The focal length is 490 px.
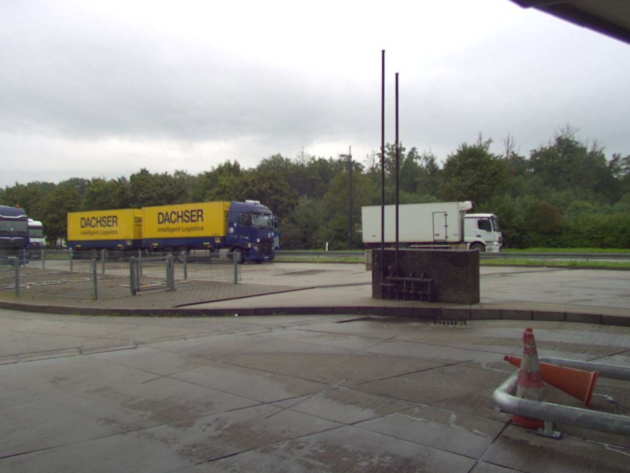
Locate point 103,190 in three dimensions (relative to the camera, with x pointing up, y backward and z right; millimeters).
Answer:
(5742, -60614, -27082)

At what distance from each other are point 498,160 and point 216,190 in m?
28.1

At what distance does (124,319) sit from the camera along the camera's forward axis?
30.7 ft

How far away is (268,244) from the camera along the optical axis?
103 feet

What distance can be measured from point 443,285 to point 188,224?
2528 centimetres

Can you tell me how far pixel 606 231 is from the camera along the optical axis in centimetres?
4051

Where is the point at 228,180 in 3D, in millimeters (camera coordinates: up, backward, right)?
(6179, -55594, -9983)

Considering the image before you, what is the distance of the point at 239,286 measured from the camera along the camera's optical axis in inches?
556

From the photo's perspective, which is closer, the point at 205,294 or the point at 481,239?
the point at 205,294

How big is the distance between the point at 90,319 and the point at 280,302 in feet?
12.6

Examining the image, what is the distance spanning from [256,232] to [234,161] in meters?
28.4

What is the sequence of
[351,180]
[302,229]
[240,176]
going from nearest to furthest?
[351,180], [302,229], [240,176]

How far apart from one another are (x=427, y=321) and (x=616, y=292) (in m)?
7.56

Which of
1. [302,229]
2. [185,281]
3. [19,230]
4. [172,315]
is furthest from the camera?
[302,229]

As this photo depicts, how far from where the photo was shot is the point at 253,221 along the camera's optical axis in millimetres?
30411

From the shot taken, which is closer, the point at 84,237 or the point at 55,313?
the point at 55,313

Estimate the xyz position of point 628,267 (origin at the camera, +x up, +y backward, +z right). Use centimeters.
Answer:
(-133, -2249, 1356)

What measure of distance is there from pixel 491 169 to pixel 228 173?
28182 mm

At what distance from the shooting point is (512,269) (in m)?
23.4

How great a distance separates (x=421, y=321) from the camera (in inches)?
372

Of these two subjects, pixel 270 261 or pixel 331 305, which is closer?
pixel 331 305

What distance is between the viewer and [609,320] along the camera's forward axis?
8515 millimetres

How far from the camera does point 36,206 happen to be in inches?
2817
